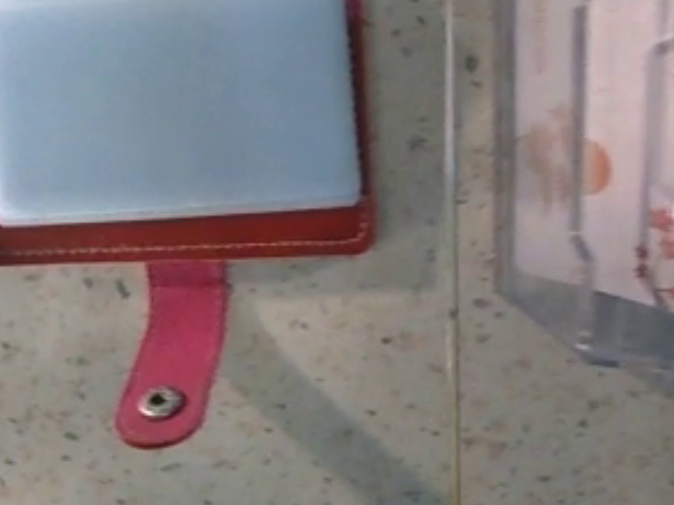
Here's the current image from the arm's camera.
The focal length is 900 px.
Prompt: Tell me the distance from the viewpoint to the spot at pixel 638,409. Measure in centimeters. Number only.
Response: 23.9

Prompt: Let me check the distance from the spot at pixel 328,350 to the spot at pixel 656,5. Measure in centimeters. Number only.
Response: 12.4

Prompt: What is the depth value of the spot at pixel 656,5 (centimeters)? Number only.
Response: 17.4

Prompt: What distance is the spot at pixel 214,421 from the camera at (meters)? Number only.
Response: 0.258

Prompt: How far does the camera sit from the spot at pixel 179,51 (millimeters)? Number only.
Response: 218

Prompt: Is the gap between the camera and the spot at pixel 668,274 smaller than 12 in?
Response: yep

